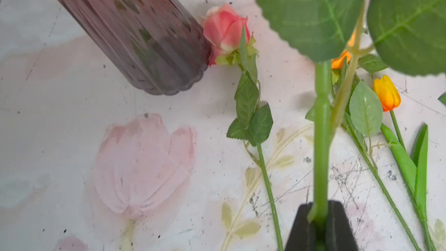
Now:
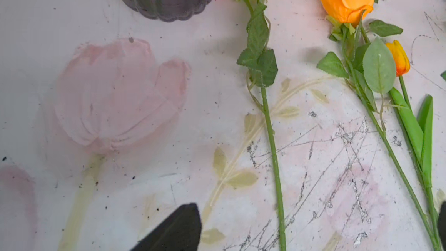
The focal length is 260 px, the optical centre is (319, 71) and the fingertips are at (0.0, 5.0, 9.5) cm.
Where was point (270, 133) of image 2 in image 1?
[267, 185]
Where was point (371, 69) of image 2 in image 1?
[358, 112]
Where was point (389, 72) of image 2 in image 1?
[376, 113]
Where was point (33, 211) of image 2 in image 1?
out of view
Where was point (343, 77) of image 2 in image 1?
[333, 121]
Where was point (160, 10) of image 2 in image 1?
[163, 87]
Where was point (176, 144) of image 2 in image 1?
[189, 204]
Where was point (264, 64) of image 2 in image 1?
[257, 122]
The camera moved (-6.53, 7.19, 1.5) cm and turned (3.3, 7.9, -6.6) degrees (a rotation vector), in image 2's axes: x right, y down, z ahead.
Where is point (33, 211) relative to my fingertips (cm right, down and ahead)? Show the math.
Match in image 1: out of view, so can't triangulate
Estimated depth ≈ 20.3 cm
Right of the camera ≈ -22.4 cm
Down from the camera ≈ 10.3 cm
Offset = (right, down, depth) − fingertips = (-22.4, 10.3, 20.3) − (0.0, 5.0, 9.5) = (-22.4, 5.3, 10.8) cm
Would the fingertips close on that exact spot? no
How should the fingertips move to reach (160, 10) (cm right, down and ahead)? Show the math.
Match in image 1: (163, 87)
Lens distortion: small
Without the rotation = (163, 87) rotated by (-3.3, -7.9, 6.6) degrees = (107, 82)
Disparity in y = 82 − 10 = 72 px
Pixels from centre = 82 − 71 = 11 px
Depth = (focal length × move down − pixels from centre × move ahead) / disparity = (260 × 7.19 − 11 × 1.5) / 72 = (1869.4 − 16.5) / 72 = 1852.9 / 72 = 25.7 cm
Right of the camera ≈ -15.7 cm
Down from the camera ≈ -5.7 cm
Offset = (right, down, depth) − fingertips = (-15.7, -5.7, 25.7) − (0.0, 5.0, 9.5) = (-15.7, -10.7, 16.2) cm
Would the fingertips close on that exact spot? no
